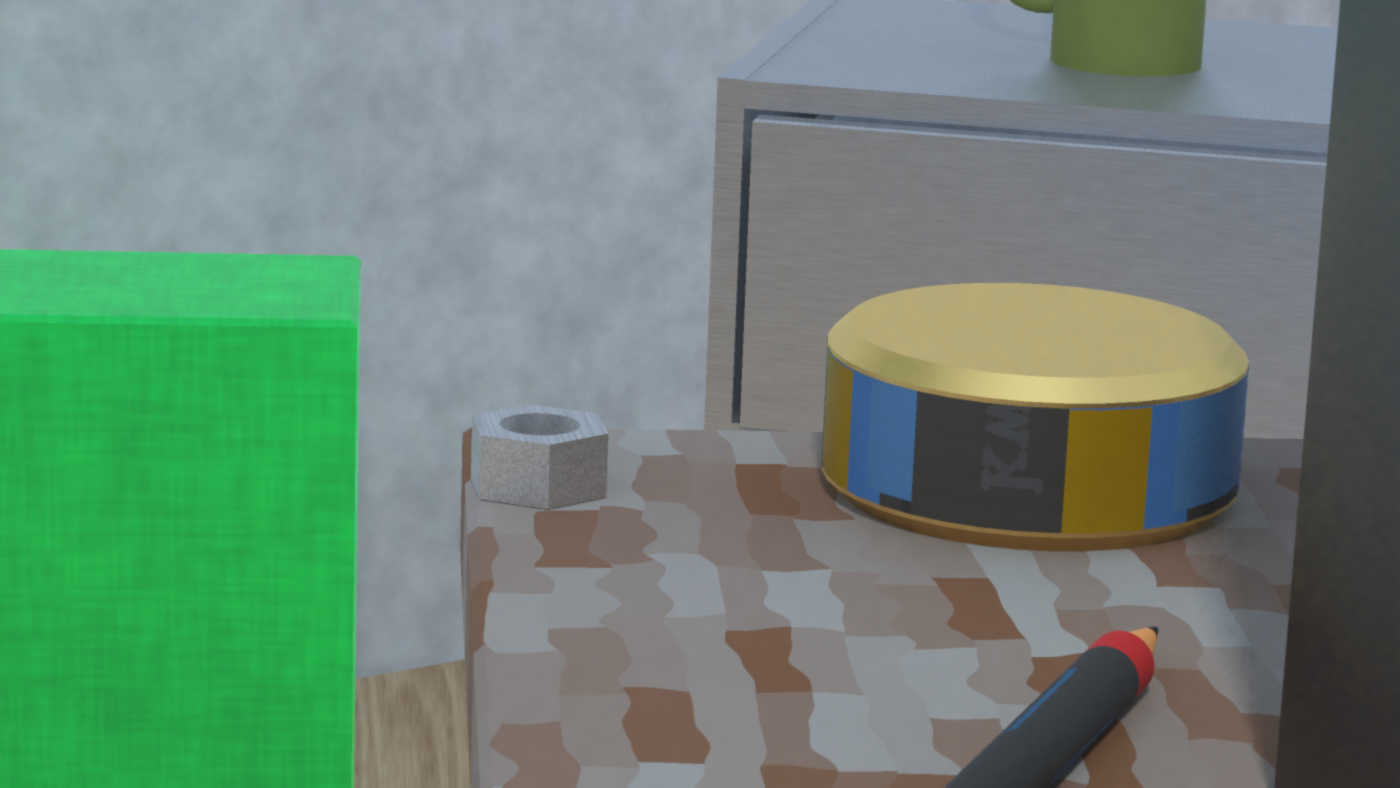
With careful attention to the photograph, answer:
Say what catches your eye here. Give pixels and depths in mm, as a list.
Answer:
- can [1034,416]: 699 mm

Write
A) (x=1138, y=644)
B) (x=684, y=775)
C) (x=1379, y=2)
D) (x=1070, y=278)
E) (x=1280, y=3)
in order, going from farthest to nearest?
(x=1280, y=3), (x=1070, y=278), (x=1138, y=644), (x=684, y=775), (x=1379, y=2)

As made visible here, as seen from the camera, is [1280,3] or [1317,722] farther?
[1280,3]

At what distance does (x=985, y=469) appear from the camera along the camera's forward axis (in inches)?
27.71

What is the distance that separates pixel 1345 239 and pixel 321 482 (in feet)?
5.804

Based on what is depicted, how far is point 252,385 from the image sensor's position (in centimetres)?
225.4

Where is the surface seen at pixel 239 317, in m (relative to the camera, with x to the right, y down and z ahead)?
(-0.283, -0.047, 2.248)

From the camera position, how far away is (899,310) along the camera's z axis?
748 mm

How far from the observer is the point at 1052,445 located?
701 mm

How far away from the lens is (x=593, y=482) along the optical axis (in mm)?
730

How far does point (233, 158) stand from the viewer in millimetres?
2883

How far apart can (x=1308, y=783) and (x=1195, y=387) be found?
0.168 meters

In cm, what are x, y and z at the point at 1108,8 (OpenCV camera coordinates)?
(17.8, -16.8, 159.3)

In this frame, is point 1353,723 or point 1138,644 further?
point 1138,644

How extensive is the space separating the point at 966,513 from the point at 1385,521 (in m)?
0.210

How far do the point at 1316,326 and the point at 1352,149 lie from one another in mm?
35

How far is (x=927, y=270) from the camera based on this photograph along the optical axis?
1.546m

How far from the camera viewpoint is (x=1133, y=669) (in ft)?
2.032
